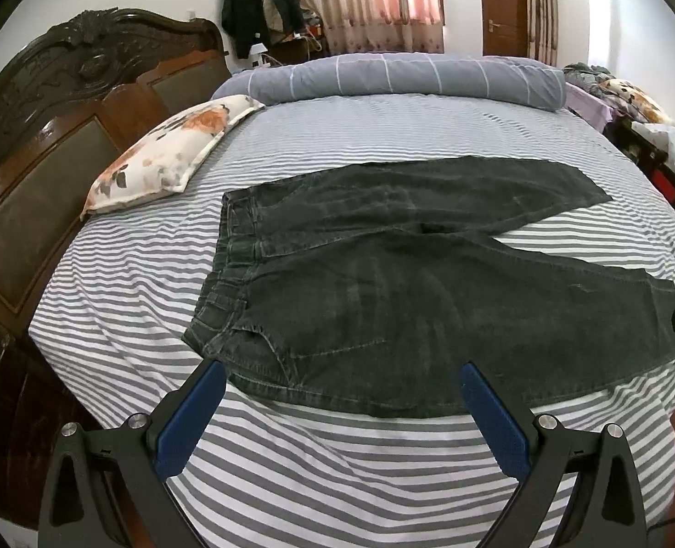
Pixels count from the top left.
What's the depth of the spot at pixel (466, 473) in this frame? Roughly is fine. 8 inches
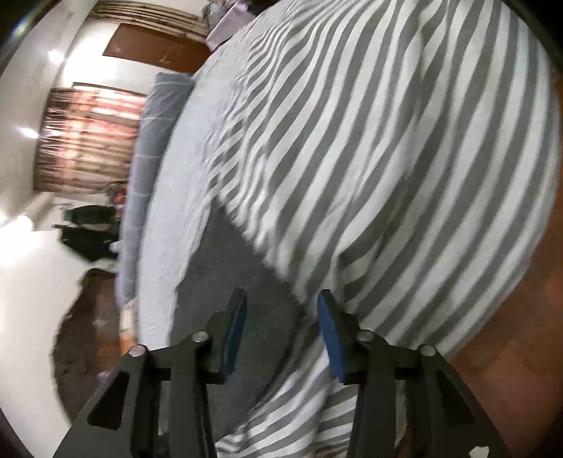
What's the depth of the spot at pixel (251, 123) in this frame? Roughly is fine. 6 inches
